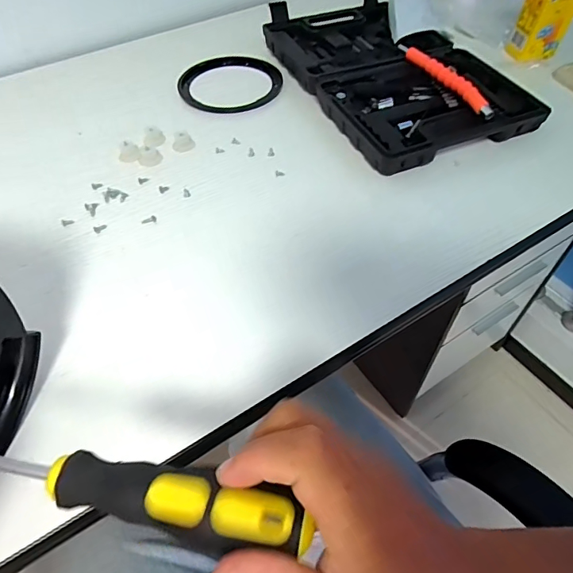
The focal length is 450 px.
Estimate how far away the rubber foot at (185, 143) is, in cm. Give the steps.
Opposite edges: (172, 144), (195, 144)
Actual span ≈ 2.6 cm
Apparent span = 195 - 172 = 23 px
Depth = focal length · actual span / apparent span = 450 · 2.6 / 23 = 50.9 cm
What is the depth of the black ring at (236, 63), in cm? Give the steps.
Opposite edges: (176, 85), (282, 85)
Actual span ≈ 13.6 cm
Apparent span = 282 - 176 = 106 px
Depth = focal length · actual span / apparent span = 450 · 13.6 / 106 = 57.7 cm
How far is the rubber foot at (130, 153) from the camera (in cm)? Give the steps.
Opposite edges: (128, 141), (128, 163)
Actual span ≈ 2.4 cm
Apparent span = 163 - 141 = 22 px
Depth = focal length · actual span / apparent span = 450 · 2.4 / 22 = 49.1 cm
